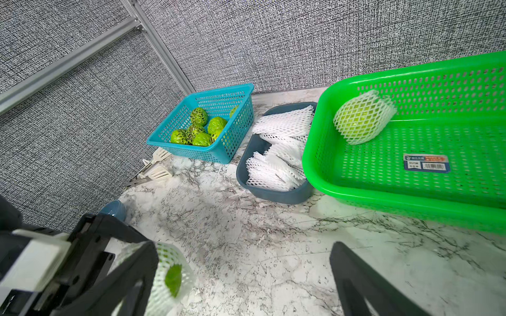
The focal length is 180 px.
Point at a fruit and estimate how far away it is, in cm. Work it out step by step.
Location: (218, 122)
Edges: (207, 128), (225, 119)
Apparent size = sqrt((225 - 207)^2 + (128 - 119)^2) = 20 px
Actual size: about 6.6 cm
Depth = focal length * actual size / apparent size = 180 * 6.6 / 20 = 59.4 cm
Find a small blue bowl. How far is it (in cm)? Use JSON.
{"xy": [115, 208], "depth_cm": 58.8}
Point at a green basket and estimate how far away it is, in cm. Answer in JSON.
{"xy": [447, 95], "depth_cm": 30.3}
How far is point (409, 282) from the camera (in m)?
0.234
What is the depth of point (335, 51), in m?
0.489
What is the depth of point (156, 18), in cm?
72.2
